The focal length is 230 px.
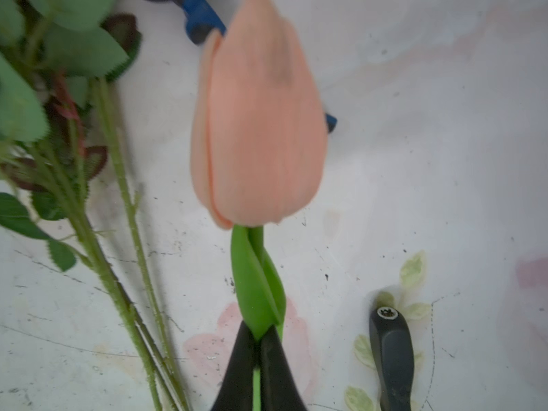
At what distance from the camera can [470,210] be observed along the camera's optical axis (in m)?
0.170

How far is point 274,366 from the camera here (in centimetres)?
7.0

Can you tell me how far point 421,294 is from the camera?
0.594 feet

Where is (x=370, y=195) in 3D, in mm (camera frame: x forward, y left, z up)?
(167, -66, 7)

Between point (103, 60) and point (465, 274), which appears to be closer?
point (103, 60)

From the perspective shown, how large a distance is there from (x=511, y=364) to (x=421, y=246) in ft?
0.371

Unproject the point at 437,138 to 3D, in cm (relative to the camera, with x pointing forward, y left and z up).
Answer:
(16.1, -10.6, 4.1)

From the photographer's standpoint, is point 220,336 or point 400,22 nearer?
point 400,22

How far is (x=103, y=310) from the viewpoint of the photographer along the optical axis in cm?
18.3

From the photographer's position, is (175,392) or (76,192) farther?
(175,392)

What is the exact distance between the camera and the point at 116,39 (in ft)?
0.451

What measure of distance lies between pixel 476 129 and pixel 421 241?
7.5cm

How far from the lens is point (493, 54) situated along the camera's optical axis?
0.152m

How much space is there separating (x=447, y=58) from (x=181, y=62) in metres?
0.170

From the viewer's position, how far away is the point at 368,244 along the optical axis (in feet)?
0.571

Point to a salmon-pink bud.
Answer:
(258, 124)

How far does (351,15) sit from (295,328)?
0.681 ft

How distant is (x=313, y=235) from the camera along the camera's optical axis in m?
0.172
